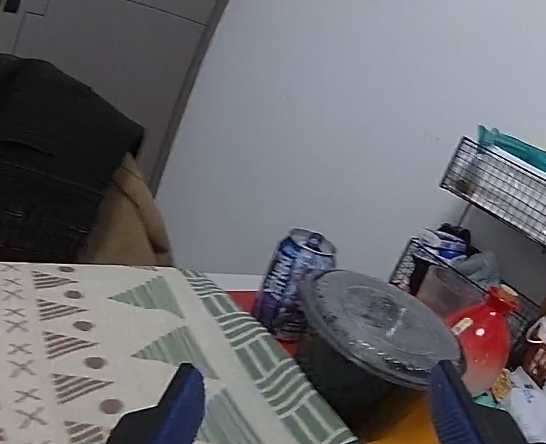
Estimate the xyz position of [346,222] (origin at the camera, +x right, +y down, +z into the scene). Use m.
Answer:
(0.176, -0.001, 1.061)

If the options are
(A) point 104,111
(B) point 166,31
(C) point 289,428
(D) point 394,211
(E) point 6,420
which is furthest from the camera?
(B) point 166,31

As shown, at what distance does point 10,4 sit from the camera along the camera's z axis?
1157mm

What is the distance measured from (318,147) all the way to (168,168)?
85.1cm

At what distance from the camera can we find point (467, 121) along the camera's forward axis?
0.836m

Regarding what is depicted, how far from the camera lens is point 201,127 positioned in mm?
1629

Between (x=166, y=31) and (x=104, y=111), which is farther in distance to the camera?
(x=166, y=31)

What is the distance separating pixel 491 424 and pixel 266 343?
0.345 m

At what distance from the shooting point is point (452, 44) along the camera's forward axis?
866 millimetres

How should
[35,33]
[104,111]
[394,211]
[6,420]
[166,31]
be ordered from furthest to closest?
1. [166,31]
2. [35,33]
3. [394,211]
4. [104,111]
5. [6,420]

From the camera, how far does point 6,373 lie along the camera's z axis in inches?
10.97

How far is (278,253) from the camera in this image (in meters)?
0.461

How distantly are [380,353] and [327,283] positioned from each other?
3.69 inches

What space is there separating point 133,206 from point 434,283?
41.1cm

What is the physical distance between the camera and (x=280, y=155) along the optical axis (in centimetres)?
126.6

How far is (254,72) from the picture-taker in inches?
55.32

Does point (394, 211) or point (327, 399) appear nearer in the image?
point (327, 399)

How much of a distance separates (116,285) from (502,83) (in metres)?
0.780

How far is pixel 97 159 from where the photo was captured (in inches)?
18.80

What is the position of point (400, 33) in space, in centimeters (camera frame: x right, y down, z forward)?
(29.5, -45.7, 97.6)

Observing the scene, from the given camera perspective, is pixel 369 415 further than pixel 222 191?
No

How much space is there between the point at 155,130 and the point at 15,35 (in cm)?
69.5

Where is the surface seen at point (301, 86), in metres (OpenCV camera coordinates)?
(0.076, -0.383, 1.223)
